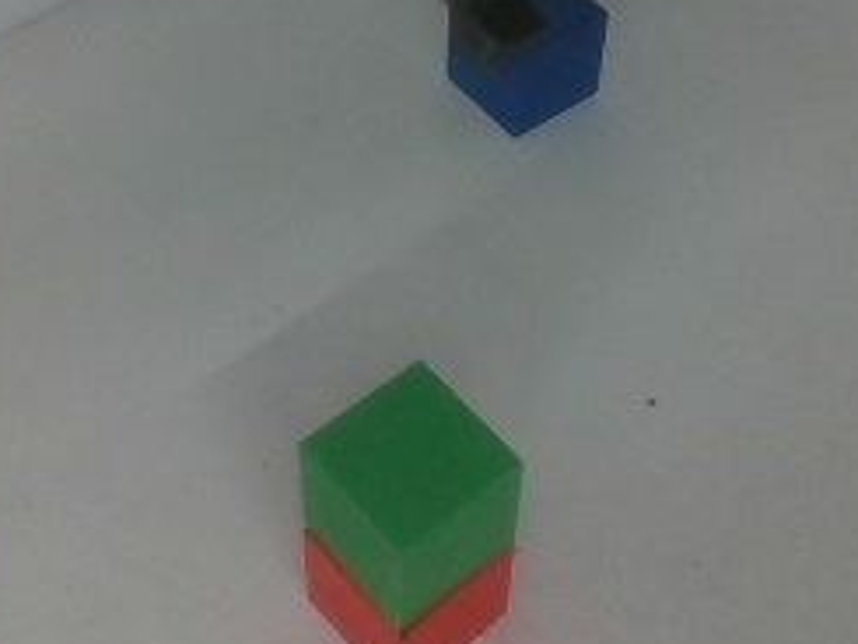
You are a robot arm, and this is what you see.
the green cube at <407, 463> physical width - 63 mm
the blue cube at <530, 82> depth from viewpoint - 698 mm
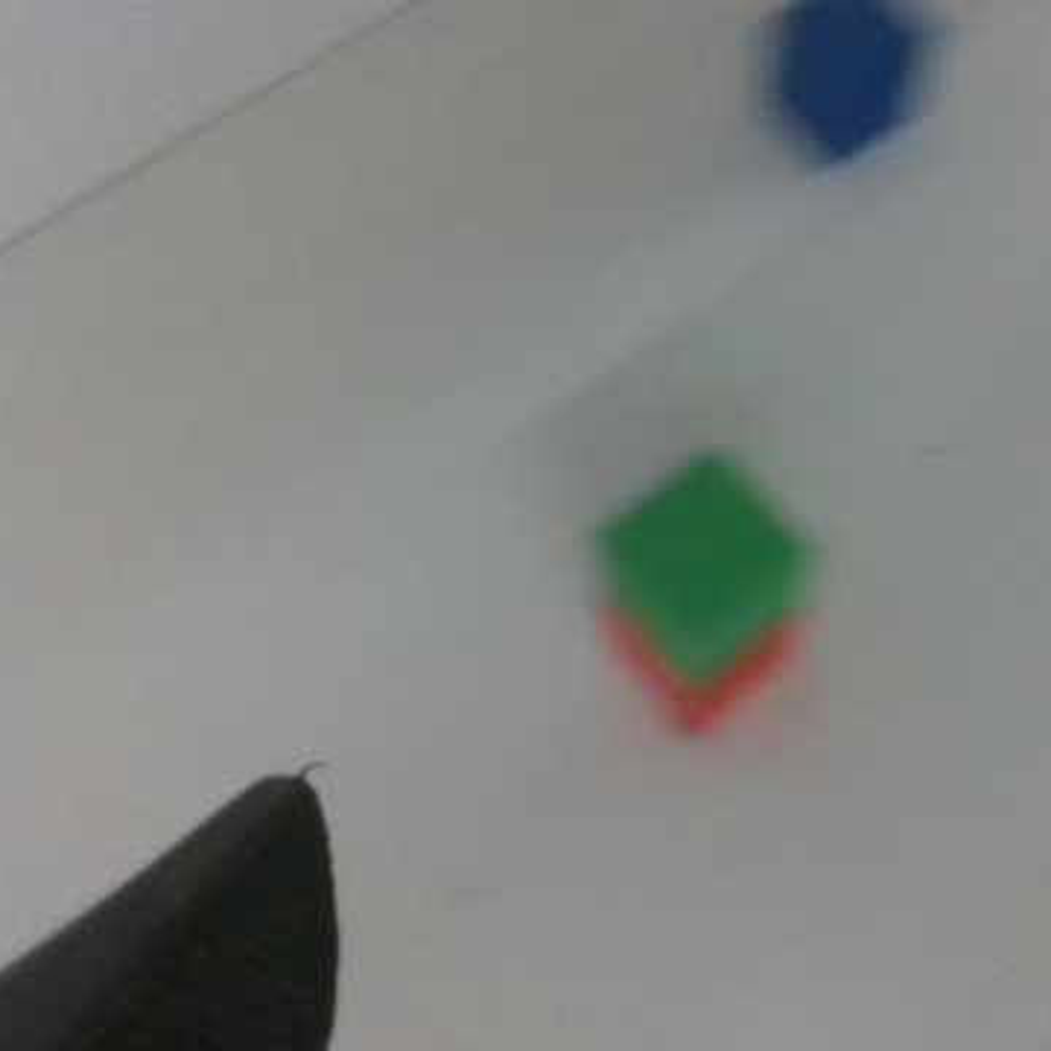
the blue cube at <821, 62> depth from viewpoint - 575 mm
